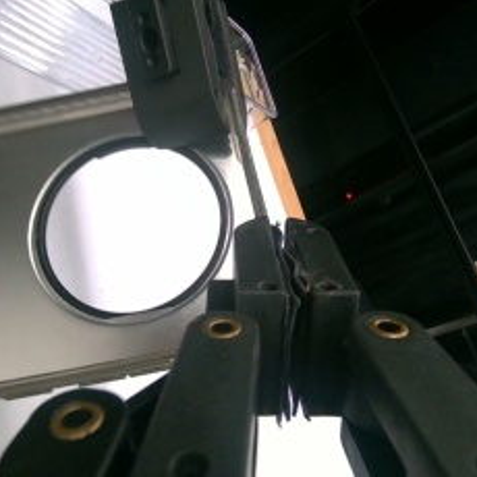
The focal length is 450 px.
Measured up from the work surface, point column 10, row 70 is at 0.0 cm.
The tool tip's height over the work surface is 14.5 cm.
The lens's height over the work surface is 20.0 cm.
